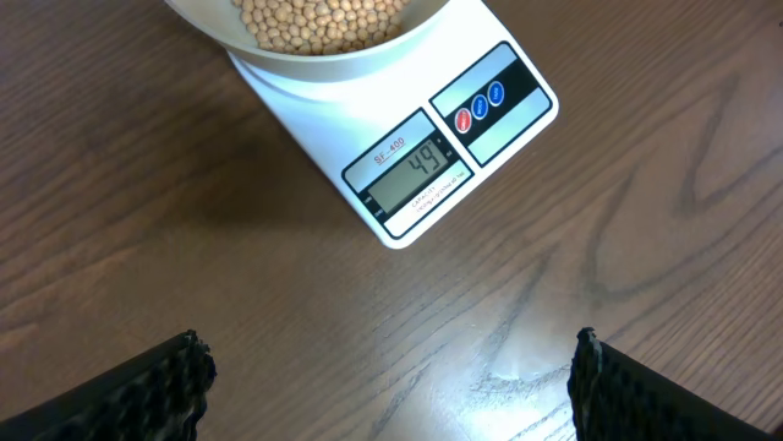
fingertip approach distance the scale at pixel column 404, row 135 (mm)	178
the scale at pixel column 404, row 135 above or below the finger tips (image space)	above
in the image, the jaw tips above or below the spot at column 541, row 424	above
